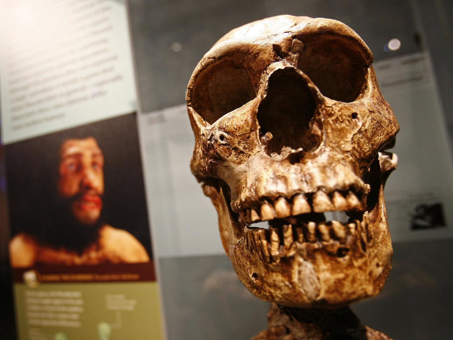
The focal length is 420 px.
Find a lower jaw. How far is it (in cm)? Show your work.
Pixel: (316, 267)
Endpoints: (237, 273), (390, 259)
Span in pixels = sqrt((390 - 237)^2 + (273 - 259)^2) = 154 px
Physical span: about 9.2 cm
Depth = focal length * physical span / span in pixels = 420 * 9.2 / 154 = 25.1 cm
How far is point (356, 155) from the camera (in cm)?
28.0
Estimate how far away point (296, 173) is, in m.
0.26
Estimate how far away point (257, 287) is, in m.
0.27
